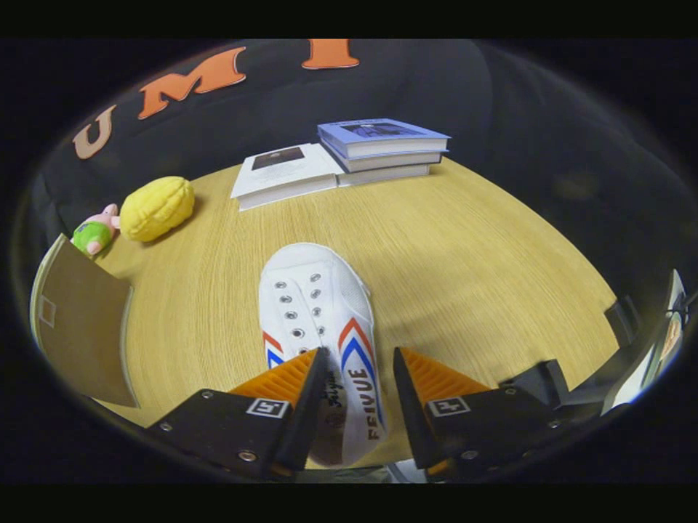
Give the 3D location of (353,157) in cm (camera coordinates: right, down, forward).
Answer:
(0.5, -16.1, 29.5)

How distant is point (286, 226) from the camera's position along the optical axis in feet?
0.96

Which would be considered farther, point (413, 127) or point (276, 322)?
point (413, 127)

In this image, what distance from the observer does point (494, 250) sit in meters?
0.24

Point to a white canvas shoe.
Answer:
[321,319]

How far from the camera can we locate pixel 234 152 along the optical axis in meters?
0.58

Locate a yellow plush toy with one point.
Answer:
[157, 208]

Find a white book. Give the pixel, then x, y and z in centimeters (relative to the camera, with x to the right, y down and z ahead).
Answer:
(286, 175), at (-10.0, -15.9, 35.1)

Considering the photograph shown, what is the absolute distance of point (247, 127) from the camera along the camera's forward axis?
536 mm

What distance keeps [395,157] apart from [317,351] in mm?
314

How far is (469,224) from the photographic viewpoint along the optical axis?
27.5cm

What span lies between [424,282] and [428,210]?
0.14 metres

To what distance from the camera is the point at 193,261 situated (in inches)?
10.50

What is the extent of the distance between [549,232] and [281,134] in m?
0.71

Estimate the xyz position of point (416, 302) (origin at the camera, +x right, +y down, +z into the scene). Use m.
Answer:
(0.059, 0.041, 0.201)

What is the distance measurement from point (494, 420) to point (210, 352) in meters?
0.22

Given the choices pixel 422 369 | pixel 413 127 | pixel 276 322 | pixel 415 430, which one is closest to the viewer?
pixel 415 430

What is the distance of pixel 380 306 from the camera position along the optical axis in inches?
7.87

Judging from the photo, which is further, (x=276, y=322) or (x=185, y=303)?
(x=185, y=303)

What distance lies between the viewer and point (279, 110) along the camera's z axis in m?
0.52
